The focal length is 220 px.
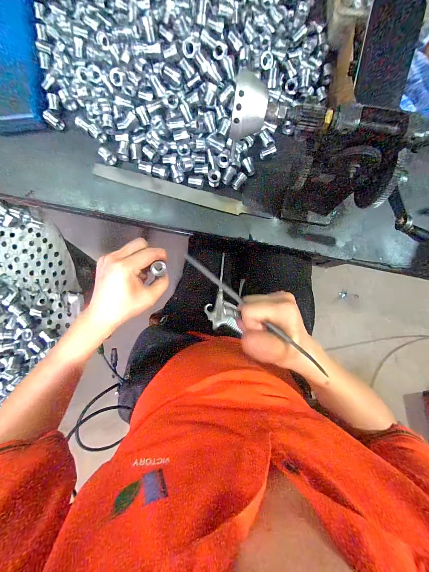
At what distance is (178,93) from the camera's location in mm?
343

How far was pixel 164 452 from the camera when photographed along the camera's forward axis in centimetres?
21.4

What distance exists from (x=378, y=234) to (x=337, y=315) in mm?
725

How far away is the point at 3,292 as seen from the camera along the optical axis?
41.6cm

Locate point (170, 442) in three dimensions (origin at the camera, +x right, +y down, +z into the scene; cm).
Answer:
(-4.5, 15.9, 22.8)

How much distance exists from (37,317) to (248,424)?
1.303 feet

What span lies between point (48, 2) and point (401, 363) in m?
1.606

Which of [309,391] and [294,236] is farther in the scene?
[294,236]

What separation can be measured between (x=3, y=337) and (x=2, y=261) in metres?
0.144

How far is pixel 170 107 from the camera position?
33.8 cm

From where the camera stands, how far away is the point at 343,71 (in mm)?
357

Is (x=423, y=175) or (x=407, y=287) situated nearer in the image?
(x=423, y=175)

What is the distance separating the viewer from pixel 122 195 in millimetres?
378

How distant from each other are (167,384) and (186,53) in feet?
1.581

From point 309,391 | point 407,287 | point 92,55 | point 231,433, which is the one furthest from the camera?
point 407,287

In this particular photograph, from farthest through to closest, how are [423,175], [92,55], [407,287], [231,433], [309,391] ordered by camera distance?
[407,287]
[423,175]
[92,55]
[309,391]
[231,433]

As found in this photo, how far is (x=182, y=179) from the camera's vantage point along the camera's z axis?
0.370 metres

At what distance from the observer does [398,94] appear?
344mm

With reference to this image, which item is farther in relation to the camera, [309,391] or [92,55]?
[92,55]

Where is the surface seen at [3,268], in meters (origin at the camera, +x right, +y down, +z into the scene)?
(-0.402, -0.033, 0.428)

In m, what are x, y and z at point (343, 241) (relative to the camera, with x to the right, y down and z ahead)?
(0.219, -0.076, 0.382)

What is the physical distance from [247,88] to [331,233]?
26.5cm

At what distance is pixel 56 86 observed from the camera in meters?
0.363
